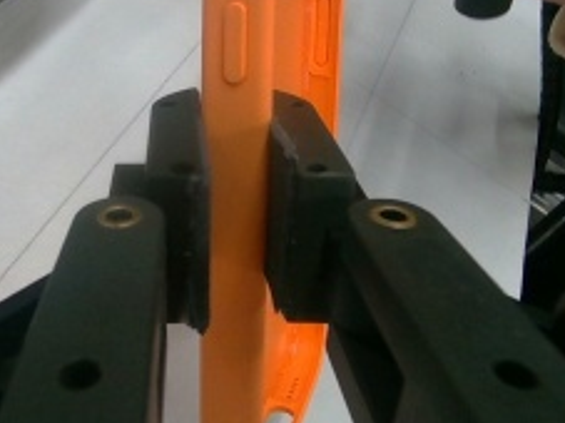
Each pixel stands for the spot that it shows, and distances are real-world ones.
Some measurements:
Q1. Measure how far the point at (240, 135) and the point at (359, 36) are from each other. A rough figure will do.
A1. 0.26 meters

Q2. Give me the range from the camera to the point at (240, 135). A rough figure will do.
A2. 0.10 meters

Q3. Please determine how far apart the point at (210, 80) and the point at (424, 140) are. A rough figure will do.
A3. 0.24 meters

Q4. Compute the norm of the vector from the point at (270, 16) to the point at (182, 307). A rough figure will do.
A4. 0.05 meters

